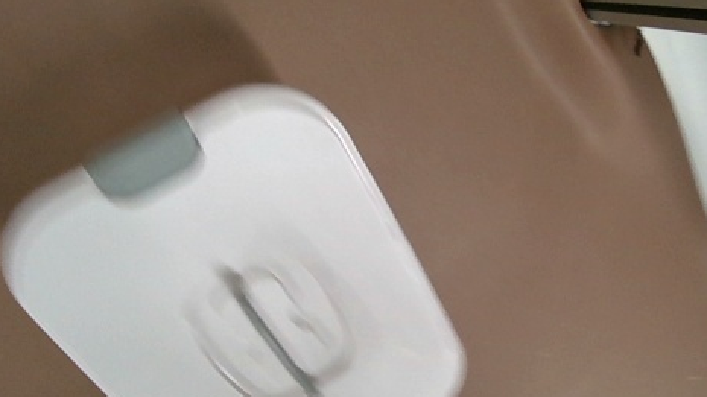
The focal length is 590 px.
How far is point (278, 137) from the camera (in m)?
0.38
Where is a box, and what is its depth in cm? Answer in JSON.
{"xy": [292, 210], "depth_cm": 40.6}
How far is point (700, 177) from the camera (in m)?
0.74
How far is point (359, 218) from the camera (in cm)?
42.6
